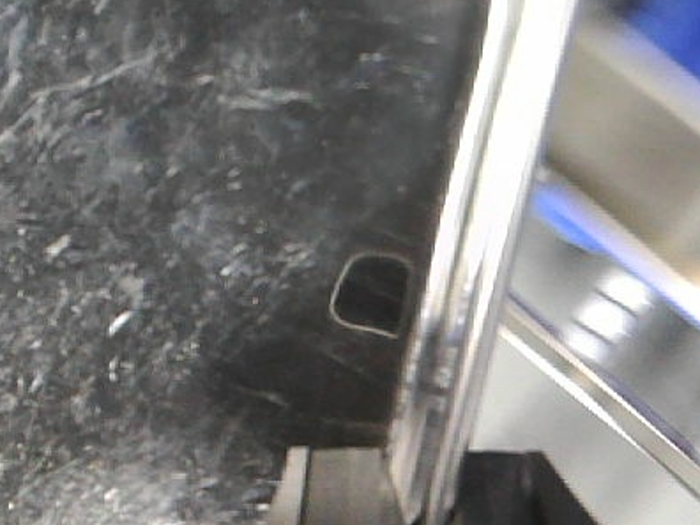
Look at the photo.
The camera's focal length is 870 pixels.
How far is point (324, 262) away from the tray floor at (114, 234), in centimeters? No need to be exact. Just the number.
3

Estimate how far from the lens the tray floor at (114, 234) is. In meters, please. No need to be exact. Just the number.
0.14

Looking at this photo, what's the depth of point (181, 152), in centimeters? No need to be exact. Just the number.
13

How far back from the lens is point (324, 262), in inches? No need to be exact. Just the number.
5

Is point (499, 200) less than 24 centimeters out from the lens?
Yes.

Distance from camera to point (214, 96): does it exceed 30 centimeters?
No.

